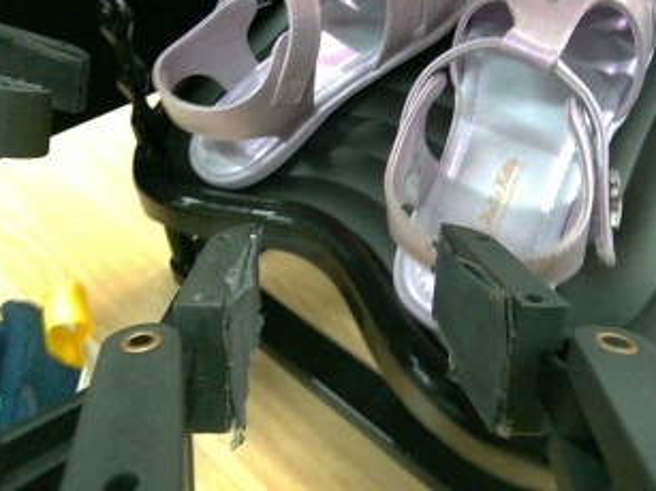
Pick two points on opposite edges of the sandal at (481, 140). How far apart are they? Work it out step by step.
Physical span ≈ 7.1 cm
Edge pixels: (401, 126), (607, 164)
Apparent span = √((607 − 401)² + (164 − 126)²) = 209 px
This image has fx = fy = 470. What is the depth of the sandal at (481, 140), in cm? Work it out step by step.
Depth = focal length × physical span / apparent span = 470 × 7.1 / 209 = 16.0 cm
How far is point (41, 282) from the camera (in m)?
0.33
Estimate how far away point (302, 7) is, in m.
0.17
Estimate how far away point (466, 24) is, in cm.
18.2
